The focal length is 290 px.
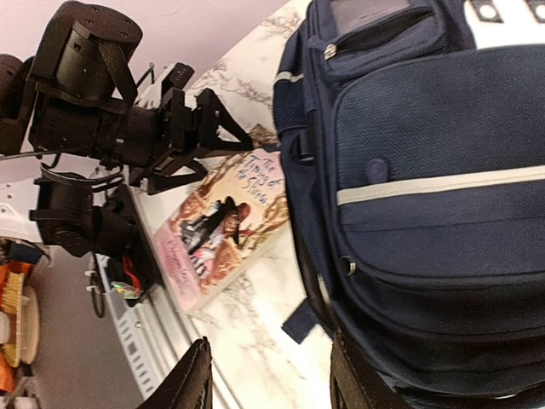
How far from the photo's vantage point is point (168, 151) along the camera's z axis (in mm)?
233

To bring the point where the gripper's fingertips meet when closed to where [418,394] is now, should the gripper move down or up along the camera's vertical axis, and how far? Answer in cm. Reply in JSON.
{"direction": "down", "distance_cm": 6.6}

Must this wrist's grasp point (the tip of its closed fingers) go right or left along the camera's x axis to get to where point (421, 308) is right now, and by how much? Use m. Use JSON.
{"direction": "right", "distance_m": 0.086}

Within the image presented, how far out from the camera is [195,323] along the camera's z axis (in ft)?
0.976

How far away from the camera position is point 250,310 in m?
0.275

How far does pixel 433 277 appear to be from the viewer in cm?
13.2

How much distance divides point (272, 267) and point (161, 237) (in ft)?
0.541

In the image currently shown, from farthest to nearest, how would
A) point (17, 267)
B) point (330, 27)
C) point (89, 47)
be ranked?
point (17, 267), point (330, 27), point (89, 47)

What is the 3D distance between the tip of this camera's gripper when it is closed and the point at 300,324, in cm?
16.8

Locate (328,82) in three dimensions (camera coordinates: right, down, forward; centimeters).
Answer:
(5.5, -10.6, 24.1)

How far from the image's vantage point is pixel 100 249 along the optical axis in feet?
1.112

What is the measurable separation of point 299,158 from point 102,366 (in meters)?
0.399

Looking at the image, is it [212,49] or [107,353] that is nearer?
[107,353]

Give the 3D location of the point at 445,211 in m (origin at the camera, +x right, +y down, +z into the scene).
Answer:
(0.098, 0.005, 0.139)

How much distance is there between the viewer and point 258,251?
29.3 cm

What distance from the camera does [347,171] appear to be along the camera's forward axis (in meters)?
0.184

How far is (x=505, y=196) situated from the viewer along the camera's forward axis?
12.0 cm

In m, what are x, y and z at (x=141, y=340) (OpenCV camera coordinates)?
(-0.158, 0.175, 0.323)

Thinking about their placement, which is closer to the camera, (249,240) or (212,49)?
(249,240)

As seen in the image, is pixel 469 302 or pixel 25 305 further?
pixel 25 305

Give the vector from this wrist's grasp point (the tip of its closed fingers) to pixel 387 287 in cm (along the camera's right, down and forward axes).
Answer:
(7.1, -0.2, 6.3)

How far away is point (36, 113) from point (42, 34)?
262mm

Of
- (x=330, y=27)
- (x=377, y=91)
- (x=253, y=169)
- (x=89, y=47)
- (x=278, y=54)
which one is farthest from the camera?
(x=278, y=54)

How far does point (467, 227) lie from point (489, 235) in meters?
0.013

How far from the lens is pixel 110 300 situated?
374mm

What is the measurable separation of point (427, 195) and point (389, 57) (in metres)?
0.116

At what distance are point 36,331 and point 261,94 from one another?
651mm
